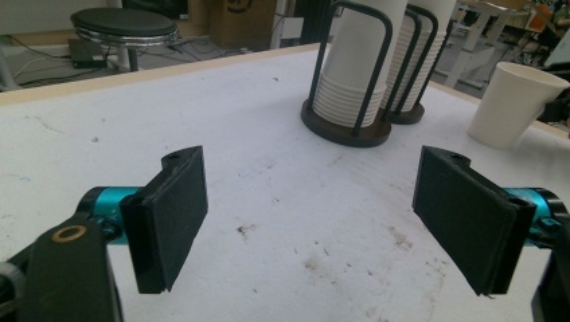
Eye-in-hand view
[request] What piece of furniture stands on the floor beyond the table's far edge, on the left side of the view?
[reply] A round black stool
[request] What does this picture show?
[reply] A robot gripper's two black jaws are over a smudged white tabletop with stacked paper cups in holders and a lone cup to the right.
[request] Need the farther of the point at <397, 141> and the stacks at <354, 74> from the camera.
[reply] point at <397, 141>
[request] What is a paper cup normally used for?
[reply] It is used for holding a drink.
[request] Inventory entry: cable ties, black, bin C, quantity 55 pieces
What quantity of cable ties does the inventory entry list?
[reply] 55 pieces
